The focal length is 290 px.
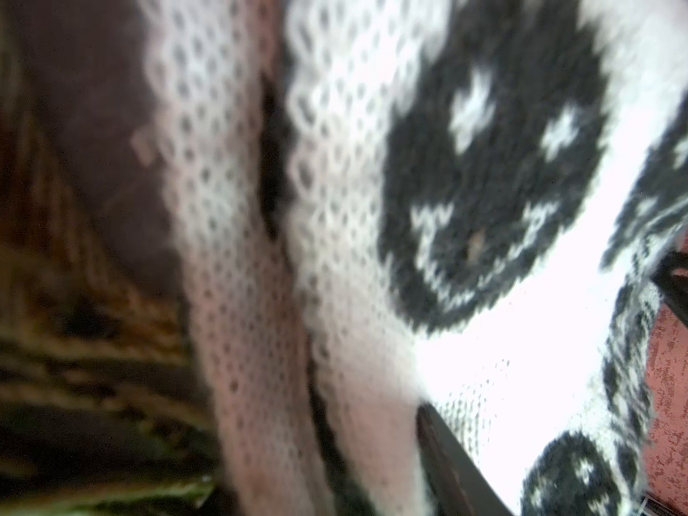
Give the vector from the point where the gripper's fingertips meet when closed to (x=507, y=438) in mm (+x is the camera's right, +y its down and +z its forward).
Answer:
(65, 20, 22)

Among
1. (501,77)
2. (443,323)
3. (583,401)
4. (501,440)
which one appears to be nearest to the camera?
(501,77)

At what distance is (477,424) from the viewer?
10.6cm

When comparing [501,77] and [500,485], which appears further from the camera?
[500,485]

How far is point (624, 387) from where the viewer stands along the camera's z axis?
165 mm

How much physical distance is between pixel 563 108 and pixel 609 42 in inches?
0.58

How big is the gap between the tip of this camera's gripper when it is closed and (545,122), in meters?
0.094

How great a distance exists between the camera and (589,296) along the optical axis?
117 millimetres

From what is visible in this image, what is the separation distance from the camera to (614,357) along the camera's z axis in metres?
0.154

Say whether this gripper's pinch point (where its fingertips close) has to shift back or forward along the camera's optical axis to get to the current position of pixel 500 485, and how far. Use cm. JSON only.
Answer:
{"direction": "forward", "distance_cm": 2.7}

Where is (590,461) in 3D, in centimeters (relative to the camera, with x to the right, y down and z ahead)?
(13.4, 10.4, 15.4)

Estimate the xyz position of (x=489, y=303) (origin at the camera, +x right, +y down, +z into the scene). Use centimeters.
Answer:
(4.6, 1.3, 9.0)

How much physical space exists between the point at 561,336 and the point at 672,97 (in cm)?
8.3

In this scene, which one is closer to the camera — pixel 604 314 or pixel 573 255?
pixel 573 255

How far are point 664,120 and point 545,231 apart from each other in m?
0.043

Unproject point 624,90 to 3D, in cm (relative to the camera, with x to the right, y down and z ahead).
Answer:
(6.7, -3.8, 6.7)

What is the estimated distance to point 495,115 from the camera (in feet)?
0.188

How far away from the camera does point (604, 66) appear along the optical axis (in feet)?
0.204

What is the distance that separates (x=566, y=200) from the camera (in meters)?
0.076

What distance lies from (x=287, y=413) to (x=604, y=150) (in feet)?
0.337

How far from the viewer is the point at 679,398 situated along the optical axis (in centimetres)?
43.0

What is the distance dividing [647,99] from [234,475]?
0.132 meters

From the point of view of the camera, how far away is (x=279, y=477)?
0.071m

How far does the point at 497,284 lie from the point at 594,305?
0.243ft

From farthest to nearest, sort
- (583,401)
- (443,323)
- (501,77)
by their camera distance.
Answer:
(583,401) > (443,323) > (501,77)

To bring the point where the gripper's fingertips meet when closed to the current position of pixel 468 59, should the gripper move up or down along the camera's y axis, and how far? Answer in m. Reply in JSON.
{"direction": "up", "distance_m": 0.084}

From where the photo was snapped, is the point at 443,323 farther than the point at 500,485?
No
